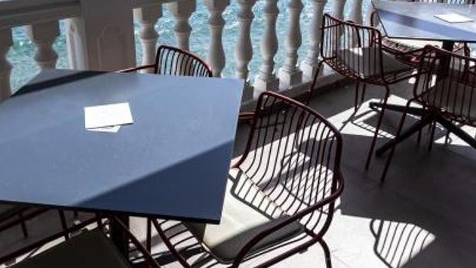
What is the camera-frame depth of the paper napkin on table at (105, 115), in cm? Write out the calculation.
Edge pixels: (84, 121), (132, 116)
Actual span across the view ≈ 15.8 cm
Span in pixels = √((132 − 84)² + (121 − 116)²) = 48 px
Focal length ≈ 470 px
Distance from the camera = focal length × actual span / span in pixels = 470 × 15.8 / 48 = 154.7 cm
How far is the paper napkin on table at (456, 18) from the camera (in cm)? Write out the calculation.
Edge pixels: (436, 17), (470, 18)
Actual span across the view ≈ 20.7 cm
Span in pixels = √((470 − 436)² + (18 − 17)²) = 34 px
Distance from the camera = focal length × actual span / span in pixels = 470 × 20.7 / 34 = 286.1 cm
